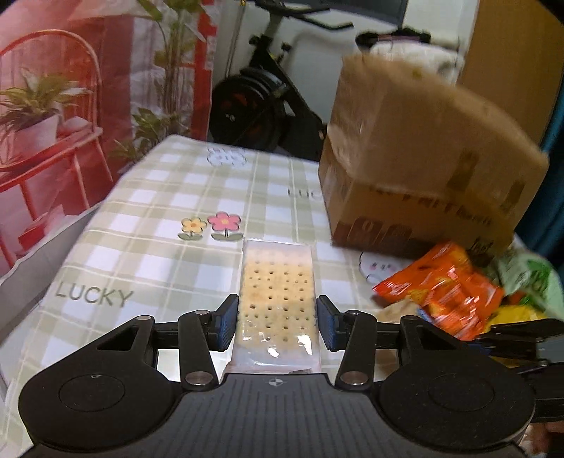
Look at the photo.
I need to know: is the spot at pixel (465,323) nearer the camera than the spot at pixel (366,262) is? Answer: Yes.
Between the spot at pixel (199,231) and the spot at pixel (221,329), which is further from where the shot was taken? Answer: The spot at pixel (199,231).
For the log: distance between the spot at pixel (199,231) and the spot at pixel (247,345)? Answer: About 20.0 cm.
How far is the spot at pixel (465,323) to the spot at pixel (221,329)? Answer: About 22.7 cm.
